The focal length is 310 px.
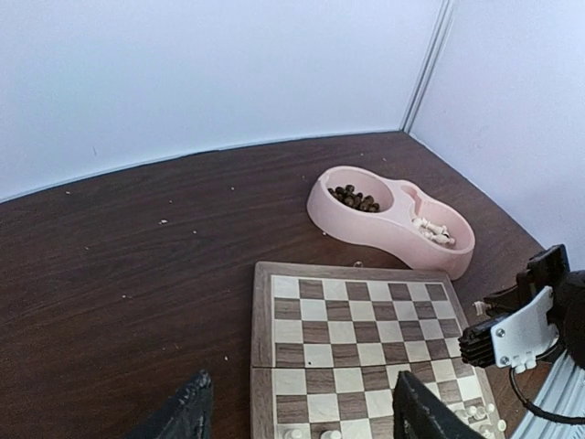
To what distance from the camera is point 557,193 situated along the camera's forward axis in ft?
1.91

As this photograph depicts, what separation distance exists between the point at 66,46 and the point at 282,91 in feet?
1.48

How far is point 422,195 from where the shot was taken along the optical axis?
537 millimetres

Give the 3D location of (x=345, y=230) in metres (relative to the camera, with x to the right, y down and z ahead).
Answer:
(0.070, 0.002, 0.474)

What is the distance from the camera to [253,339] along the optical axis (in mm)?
310

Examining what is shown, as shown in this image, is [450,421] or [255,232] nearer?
[450,421]

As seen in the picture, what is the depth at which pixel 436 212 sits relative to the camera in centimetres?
52.9

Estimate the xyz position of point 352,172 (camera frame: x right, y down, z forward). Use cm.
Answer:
(9.4, -10.3, 55.1)

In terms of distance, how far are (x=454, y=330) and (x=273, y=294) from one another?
0.796 ft

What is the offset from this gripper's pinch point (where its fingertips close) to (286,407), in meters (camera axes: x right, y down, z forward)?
(-0.015, 0.118, 0.169)

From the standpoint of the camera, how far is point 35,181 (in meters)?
0.44

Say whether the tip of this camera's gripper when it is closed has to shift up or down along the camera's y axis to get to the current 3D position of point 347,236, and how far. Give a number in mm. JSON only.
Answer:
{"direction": "up", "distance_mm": 41}

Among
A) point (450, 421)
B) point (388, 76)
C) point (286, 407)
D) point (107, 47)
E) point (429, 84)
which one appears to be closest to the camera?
point (450, 421)

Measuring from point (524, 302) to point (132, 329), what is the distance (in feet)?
1.35

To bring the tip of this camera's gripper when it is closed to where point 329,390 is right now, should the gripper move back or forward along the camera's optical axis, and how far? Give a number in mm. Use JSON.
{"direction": "forward", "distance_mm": 188}

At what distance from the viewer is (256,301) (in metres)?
0.35

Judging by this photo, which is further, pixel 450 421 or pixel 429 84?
pixel 429 84

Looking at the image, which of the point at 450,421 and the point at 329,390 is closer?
the point at 450,421

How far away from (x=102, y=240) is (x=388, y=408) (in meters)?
0.43

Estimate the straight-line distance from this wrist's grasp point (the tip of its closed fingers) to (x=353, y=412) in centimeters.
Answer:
22.3

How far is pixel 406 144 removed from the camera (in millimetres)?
819

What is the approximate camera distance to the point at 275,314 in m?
0.34

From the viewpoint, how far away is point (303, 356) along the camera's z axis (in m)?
0.31

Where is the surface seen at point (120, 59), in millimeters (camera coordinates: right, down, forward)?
(-309, -289, 410)

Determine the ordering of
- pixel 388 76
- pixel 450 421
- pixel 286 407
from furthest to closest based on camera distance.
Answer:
pixel 388 76 > pixel 286 407 > pixel 450 421

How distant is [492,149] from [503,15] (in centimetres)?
38.1

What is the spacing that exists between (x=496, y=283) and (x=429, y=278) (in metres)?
0.18
